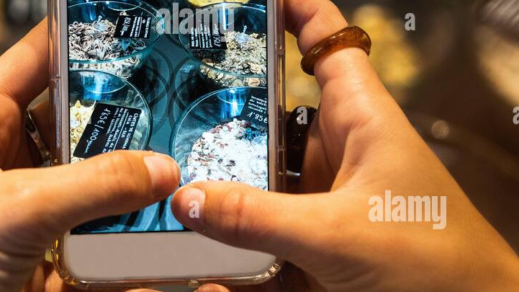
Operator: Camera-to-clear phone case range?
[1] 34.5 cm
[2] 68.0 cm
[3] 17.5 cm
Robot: 1
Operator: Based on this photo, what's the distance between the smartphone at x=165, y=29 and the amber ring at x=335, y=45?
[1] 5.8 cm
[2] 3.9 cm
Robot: 1
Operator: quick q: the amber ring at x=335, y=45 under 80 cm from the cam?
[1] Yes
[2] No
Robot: 1
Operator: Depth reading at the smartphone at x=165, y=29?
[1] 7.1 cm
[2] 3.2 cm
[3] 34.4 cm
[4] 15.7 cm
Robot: 3
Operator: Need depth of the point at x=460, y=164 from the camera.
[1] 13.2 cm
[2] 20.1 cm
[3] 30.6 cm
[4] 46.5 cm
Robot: 4
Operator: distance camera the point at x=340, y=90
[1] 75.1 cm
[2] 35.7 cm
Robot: 2
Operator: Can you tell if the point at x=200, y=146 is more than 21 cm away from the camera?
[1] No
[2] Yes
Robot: 2
